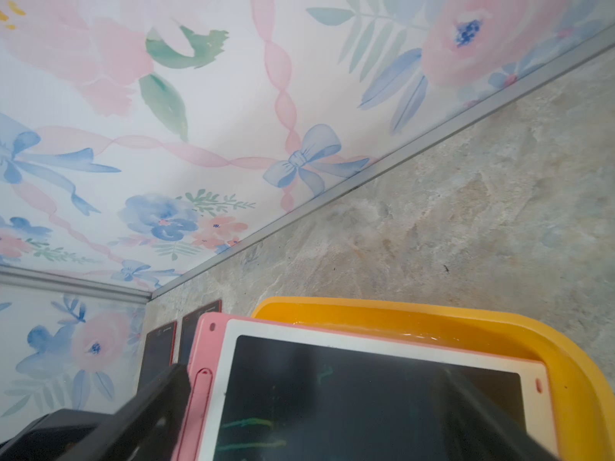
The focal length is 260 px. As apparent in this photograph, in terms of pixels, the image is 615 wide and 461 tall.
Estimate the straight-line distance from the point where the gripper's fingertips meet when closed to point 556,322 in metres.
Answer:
0.26

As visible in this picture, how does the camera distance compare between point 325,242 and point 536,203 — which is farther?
point 325,242

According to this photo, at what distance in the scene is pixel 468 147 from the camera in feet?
1.08

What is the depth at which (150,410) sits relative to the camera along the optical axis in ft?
0.24

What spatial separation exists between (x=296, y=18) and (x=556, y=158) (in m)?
0.31

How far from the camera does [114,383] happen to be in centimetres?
69.8

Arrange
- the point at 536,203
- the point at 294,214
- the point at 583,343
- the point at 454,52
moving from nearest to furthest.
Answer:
1. the point at 583,343
2. the point at 536,203
3. the point at 454,52
4. the point at 294,214

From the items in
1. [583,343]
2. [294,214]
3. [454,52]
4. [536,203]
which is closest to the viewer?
[583,343]

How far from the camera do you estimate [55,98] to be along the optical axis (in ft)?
1.09

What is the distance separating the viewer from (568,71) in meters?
0.28

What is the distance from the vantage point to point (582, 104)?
270 mm

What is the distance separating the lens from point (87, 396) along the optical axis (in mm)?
653

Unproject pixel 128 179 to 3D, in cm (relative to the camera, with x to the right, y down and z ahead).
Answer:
(-30.4, -8.0, 44.9)

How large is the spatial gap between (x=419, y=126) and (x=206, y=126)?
1.026 feet

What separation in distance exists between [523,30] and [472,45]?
0.183ft

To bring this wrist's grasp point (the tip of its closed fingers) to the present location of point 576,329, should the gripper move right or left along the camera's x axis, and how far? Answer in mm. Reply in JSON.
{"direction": "right", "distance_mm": 233}

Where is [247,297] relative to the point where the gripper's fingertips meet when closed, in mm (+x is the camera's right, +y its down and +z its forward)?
(-117, 70, 404)

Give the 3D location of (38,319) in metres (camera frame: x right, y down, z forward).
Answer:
(-0.642, 0.199, 0.635)

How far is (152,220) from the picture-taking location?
1.778ft

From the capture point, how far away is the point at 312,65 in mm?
310

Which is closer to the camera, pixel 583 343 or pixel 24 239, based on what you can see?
pixel 583 343

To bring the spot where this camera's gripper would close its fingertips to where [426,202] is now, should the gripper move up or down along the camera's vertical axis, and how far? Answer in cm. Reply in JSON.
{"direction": "up", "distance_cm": 8.6}

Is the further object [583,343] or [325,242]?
[325,242]

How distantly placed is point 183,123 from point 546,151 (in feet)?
1.47

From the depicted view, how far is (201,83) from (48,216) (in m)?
0.44

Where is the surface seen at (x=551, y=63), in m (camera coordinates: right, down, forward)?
(0.287, -0.183, 0.296)

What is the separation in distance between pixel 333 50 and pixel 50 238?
0.68 metres
